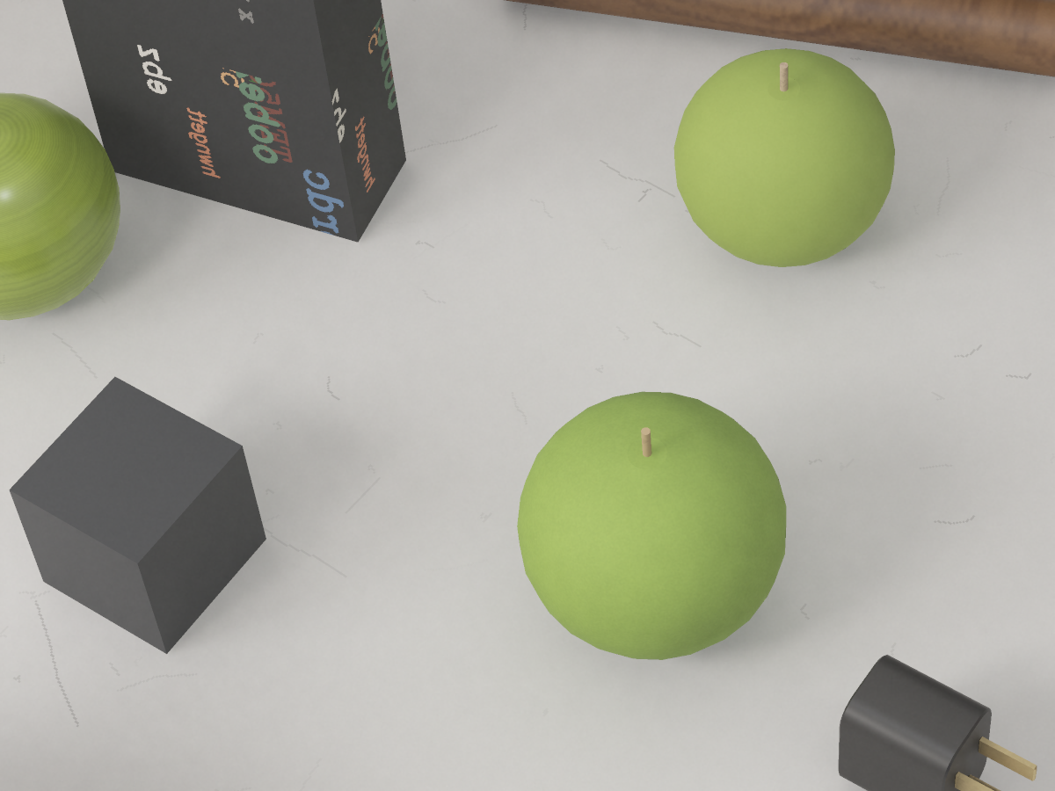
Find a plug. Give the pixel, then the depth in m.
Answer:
(918, 735), 0.767 m

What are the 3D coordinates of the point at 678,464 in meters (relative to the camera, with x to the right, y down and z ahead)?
(0.041, 0.019, 0.787)

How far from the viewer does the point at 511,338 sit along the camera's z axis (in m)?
0.905

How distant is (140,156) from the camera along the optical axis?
94.5 centimetres

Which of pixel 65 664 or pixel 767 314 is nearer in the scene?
pixel 65 664

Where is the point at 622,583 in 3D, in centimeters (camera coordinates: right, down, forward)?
(2.5, 5.1, 78.4)

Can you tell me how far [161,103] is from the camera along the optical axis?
36.09 inches

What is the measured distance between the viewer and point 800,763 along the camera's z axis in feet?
2.650

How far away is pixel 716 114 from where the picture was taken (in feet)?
2.882

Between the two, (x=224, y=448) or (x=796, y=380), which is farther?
(x=796, y=380)

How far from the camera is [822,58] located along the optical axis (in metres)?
0.889

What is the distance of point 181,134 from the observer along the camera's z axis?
92.5 centimetres

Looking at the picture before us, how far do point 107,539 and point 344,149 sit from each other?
157mm

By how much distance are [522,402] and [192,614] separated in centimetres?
12.2

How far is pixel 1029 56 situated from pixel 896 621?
0.212 metres

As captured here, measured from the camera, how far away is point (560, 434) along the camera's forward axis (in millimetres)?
809

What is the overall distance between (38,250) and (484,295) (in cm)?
14.0
